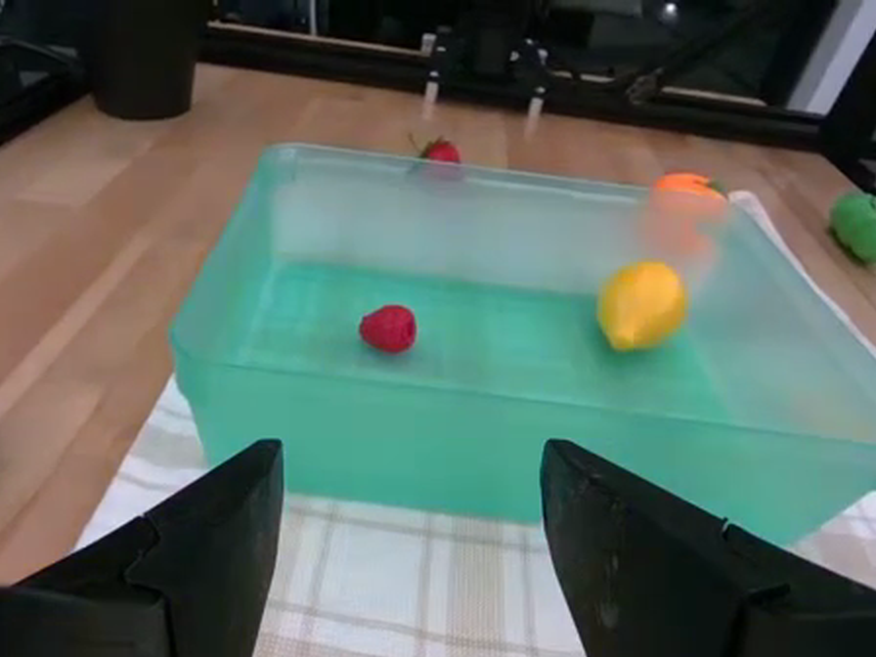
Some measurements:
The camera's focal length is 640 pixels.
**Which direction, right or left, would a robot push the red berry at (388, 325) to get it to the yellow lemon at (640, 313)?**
Right

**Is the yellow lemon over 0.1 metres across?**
No

